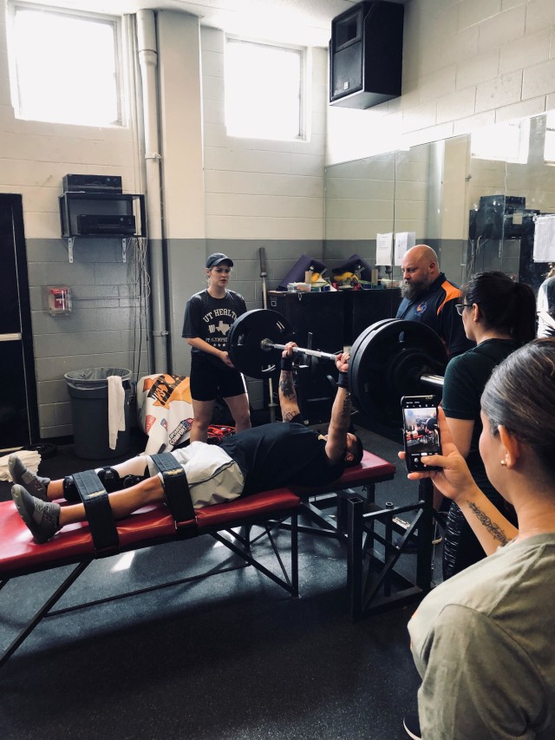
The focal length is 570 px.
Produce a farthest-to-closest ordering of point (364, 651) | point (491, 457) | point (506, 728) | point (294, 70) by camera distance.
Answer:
point (294, 70), point (364, 651), point (491, 457), point (506, 728)

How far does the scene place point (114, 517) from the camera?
2.18 m

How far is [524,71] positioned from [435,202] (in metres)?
0.99

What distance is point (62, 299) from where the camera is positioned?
14.2 feet

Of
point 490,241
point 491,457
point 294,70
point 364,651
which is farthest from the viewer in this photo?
point 294,70

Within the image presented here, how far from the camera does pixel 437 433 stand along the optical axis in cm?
122

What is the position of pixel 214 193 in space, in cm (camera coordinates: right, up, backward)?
(-53, 148, -473)

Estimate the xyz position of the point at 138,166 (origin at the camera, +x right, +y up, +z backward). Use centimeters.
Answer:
(-110, 160, -446)

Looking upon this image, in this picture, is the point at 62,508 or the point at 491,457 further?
the point at 62,508

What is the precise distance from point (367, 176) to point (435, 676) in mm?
4424

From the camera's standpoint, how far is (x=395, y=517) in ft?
10.1

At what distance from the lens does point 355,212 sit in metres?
4.86

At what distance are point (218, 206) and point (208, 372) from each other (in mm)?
1711

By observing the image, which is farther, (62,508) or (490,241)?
(490,241)

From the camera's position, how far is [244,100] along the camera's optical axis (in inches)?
190

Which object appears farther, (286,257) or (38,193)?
(286,257)

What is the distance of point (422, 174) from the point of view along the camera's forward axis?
4043mm

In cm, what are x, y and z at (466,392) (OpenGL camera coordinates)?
(51, -6, -154)

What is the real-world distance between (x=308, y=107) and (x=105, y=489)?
4.10m

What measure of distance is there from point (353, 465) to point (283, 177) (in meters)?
3.21

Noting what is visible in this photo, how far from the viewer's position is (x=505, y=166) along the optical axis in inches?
130

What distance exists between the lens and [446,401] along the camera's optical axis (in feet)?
5.21

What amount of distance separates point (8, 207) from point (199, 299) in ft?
5.40
